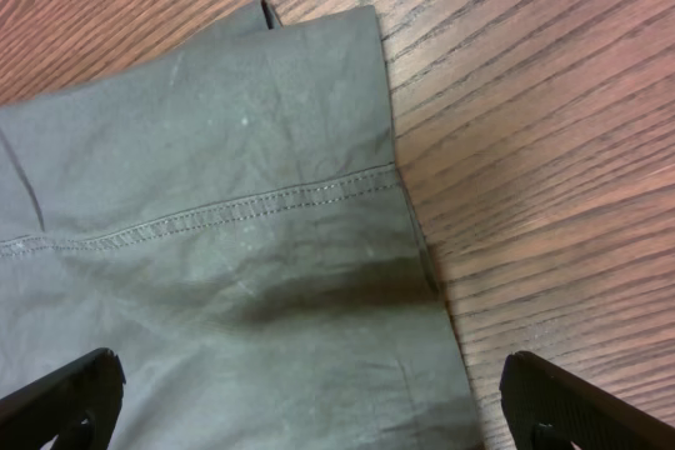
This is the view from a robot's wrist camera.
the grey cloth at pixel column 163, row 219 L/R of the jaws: left
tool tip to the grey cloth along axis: 12 centimeters
